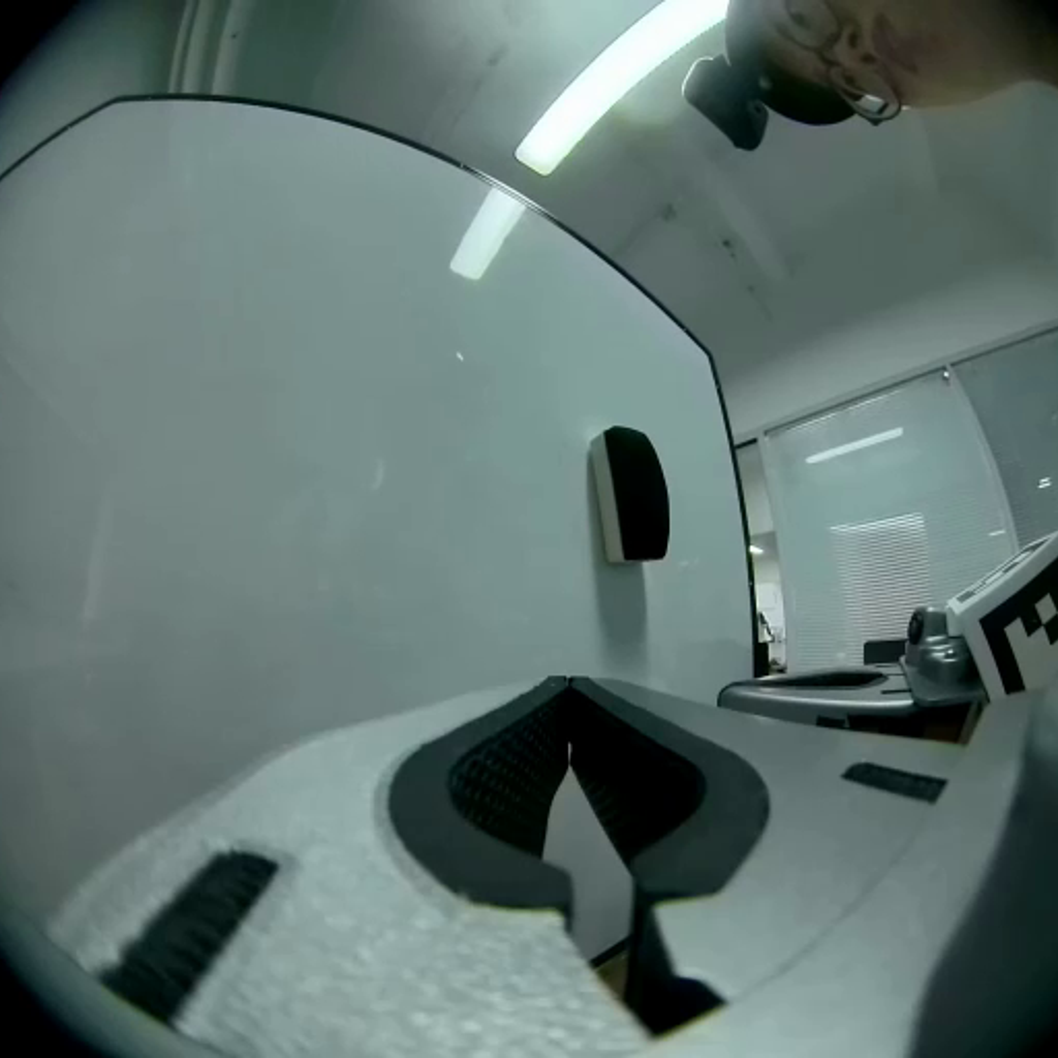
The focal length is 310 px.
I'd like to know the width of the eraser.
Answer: 2.4 inches
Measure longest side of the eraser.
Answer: 4.3 inches
